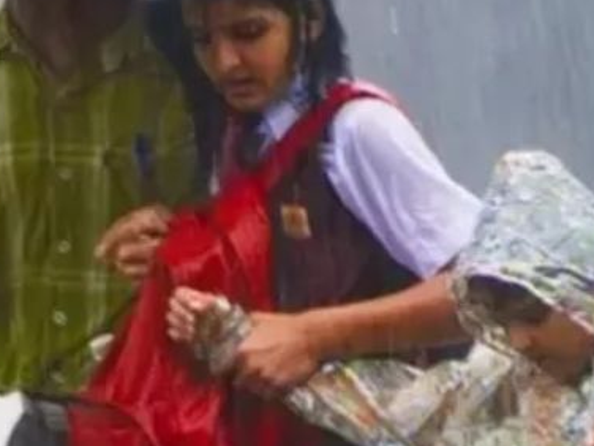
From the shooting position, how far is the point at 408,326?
30.6ft

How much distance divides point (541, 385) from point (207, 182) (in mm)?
726

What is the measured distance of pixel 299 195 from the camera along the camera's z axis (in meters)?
9.49

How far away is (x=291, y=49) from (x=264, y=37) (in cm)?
11

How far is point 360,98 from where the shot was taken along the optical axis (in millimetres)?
9502

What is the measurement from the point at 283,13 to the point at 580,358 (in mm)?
607

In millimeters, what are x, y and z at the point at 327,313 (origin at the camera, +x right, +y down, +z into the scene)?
(36, 105, 9352)

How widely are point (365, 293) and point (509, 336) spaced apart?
0.44 meters

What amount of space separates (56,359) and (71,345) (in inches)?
1.2

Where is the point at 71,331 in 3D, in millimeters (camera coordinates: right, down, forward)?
(-273, 131, 9779)

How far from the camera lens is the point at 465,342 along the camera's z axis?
948 cm

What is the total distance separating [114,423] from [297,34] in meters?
0.52

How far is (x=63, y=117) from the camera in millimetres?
9819

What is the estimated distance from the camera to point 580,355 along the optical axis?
29.9 ft

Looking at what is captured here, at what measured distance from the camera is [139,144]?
32.1 feet

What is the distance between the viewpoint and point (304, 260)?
951cm

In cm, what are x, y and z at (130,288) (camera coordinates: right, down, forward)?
(-20, 8, 969)

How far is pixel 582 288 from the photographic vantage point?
29.6ft
